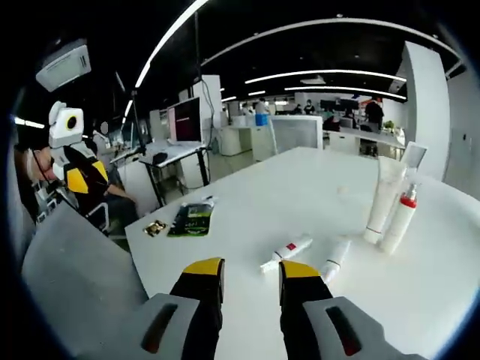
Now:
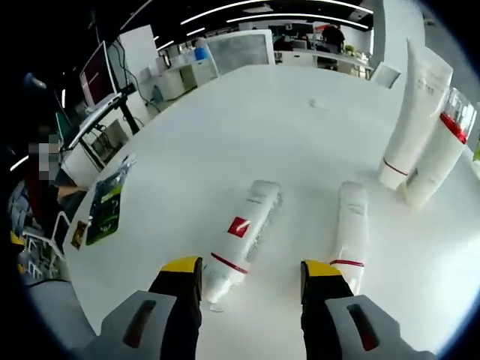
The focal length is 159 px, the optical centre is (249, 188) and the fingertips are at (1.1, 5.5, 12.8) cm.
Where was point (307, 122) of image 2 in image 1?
[332, 203]
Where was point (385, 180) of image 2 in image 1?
[367, 237]
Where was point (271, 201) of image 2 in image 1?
[306, 243]
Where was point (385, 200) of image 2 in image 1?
[364, 249]
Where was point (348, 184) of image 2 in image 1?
[340, 235]
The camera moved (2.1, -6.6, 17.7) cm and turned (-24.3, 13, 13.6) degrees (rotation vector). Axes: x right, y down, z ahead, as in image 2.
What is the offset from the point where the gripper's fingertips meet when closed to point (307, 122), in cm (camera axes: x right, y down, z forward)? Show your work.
In image 1: (332, 203)
Lens distortion: too large to triangulate
Estimated depth ≈ 25.1 cm
Right of the camera ≈ 10.2 cm
Down from the camera ≈ -11.6 cm
From the fingertips = (right, down, depth) - fingertips = (10.2, -11.6, 25.1) - (1.1, 5.5, 12.8) = (9.1, -17.1, 12.3) cm
Between the fingers? no
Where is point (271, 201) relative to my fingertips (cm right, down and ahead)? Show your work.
In image 1: (306, 243)
Lens distortion: too large to triangulate
Estimated depth ≈ 14.1 cm
Right of the camera = (x - centre x) · depth / focal length = (271 - 249) · 14.1 / 159 = 2.0 cm
Down from the camera = (y - centre y) · depth / focal length = (201 - 188) · 14.1 / 159 = 1.2 cm
From the fingertips = (right, down, depth) - fingertips = (2.0, 1.2, 14.1) - (1.1, 5.5, 12.8) = (0.9, -4.3, 1.3) cm
Between the fingers? no
